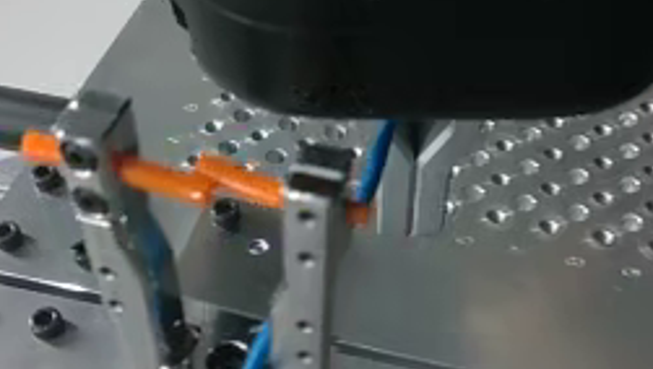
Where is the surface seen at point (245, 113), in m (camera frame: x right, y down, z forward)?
(-0.035, -0.031, 0.339)

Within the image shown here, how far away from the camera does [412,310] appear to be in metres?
0.27

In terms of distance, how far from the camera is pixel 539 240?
0.966ft

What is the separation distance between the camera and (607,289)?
28.0 cm

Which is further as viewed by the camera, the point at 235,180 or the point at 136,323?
the point at 136,323

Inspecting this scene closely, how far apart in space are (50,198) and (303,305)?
22.8 cm

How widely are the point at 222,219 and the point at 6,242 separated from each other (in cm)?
7.5

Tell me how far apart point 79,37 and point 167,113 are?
48.79 inches

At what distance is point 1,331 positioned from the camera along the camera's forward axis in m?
0.26

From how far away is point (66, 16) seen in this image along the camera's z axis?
4.999 feet

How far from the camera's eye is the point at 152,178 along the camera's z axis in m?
0.09

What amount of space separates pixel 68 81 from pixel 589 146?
1.22 meters

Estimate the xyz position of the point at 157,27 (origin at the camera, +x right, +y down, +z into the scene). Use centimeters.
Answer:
(-8.0, -7.5, 37.7)

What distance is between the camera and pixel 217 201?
291 millimetres

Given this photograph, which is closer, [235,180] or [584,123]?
[235,180]

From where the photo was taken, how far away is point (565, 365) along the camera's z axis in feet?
0.85

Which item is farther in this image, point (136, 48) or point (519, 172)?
point (136, 48)
